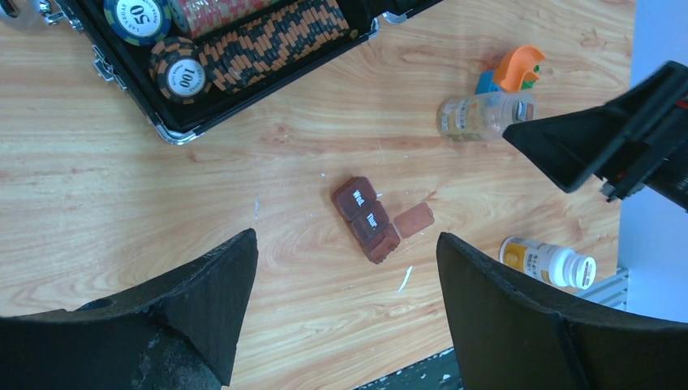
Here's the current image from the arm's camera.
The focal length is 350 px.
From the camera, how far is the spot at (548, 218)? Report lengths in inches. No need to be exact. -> 22 in.
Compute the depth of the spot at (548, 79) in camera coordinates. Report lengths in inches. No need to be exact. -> 20 in.
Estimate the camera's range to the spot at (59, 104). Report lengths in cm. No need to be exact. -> 23 cm.
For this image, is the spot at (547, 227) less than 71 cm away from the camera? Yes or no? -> Yes.
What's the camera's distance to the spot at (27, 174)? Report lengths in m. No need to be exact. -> 0.23 m.
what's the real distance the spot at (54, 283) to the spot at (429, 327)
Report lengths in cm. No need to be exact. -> 38 cm.
